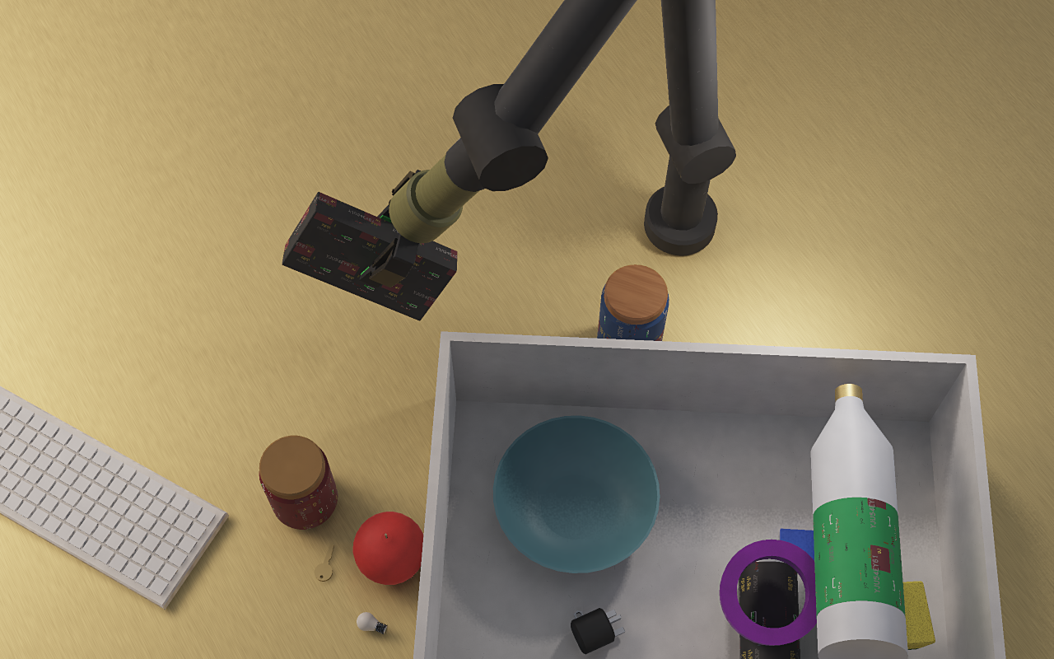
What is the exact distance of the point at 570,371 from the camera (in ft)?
5.519

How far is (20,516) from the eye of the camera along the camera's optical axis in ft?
5.558

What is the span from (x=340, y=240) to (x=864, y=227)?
2.294ft

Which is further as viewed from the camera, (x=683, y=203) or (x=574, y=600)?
(x=683, y=203)

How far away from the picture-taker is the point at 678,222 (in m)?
1.828

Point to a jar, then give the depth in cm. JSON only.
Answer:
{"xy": [298, 482], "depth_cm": 160.8}

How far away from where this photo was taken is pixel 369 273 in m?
1.617

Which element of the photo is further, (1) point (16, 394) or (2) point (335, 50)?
(2) point (335, 50)

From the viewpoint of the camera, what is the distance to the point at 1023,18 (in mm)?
2041

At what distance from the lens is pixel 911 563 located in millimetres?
1680

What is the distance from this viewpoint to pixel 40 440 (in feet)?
5.690

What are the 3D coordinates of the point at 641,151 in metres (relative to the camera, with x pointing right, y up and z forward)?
(0.153, 0.240, 1.941)

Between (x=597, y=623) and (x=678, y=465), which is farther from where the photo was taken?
(x=678, y=465)

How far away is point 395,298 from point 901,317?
2.106 ft

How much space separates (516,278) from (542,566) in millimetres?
385

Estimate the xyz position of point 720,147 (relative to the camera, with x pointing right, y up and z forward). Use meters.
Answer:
(0.224, 0.210, 1.668)

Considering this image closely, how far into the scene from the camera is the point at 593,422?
5.602 ft

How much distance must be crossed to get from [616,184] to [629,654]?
0.627 metres
